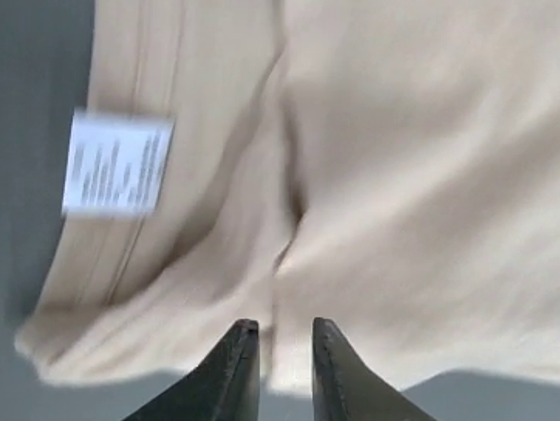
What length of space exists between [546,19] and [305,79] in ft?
0.273

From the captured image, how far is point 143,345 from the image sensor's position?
19.7 cm

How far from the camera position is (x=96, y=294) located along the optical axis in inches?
8.60

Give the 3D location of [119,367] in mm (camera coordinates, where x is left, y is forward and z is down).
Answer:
(53, 197, 52)

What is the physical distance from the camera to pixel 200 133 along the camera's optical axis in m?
0.201

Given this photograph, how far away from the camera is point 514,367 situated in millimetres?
267

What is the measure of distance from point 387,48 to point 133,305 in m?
0.117

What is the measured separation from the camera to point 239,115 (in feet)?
0.660

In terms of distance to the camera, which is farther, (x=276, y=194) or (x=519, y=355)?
(x=519, y=355)

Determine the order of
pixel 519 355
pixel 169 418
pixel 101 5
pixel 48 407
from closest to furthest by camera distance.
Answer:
pixel 169 418
pixel 101 5
pixel 48 407
pixel 519 355

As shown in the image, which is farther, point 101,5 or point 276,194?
point 276,194

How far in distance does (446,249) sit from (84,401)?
15.6 cm

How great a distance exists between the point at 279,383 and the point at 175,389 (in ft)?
0.506

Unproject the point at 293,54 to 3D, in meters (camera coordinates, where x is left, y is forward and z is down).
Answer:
(-0.004, 0.196, -0.049)

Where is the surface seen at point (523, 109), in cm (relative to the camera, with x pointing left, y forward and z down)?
(-8.6, 21.6, -3.6)

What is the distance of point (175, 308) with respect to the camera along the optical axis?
0.199m

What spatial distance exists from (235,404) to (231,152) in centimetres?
12.6

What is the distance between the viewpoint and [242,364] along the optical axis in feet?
0.356

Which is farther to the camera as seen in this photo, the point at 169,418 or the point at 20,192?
the point at 20,192

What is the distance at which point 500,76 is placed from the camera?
0.210m

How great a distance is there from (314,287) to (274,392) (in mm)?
53

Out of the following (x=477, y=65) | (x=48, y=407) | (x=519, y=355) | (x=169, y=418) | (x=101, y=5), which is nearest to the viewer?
(x=169, y=418)

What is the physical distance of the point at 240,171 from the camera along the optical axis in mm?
209
